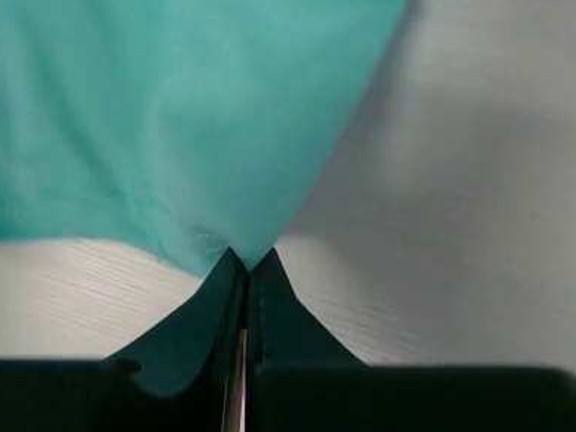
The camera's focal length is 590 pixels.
Operator: what is distance of the surface at (166, 285) to the camera
A rough figure will do.
Robot: 9 inches
Operator: distance from camera to the surface at (355, 15)? A rough figure will do.
Robot: 6 inches
Operator: Could you tell me how far apart the surface at (39, 239) and the surface at (481, 116) really are? A rough figure will do.
Robot: 7 inches
Operator: Say the depth of the surface at (39, 239). A rough figure will do.
Robot: 9 inches
Operator: depth of the surface at (466, 57)
A rough figure will do.
Robot: 6 inches
Operator: The surface at (214, 33) and the surface at (381, 331): which one is nearer to the camera?
Robot: the surface at (214, 33)
